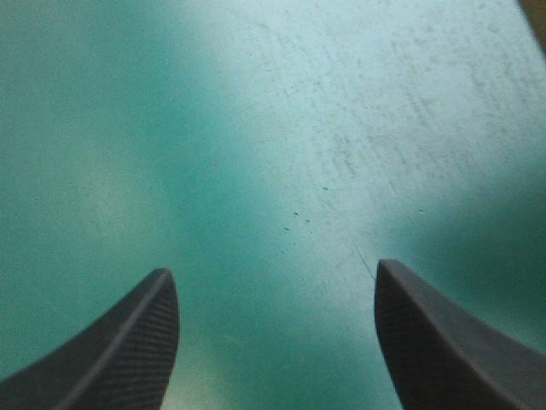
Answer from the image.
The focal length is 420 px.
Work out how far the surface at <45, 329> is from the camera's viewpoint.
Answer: 12.5 inches
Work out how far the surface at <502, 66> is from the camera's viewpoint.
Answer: 13.2 inches
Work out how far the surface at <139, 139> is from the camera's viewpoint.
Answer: 14.4 inches
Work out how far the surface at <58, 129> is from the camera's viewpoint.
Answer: 15.2 inches
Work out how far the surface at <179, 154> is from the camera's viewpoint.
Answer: 14.0 inches
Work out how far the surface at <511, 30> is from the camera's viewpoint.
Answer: 13.6 inches
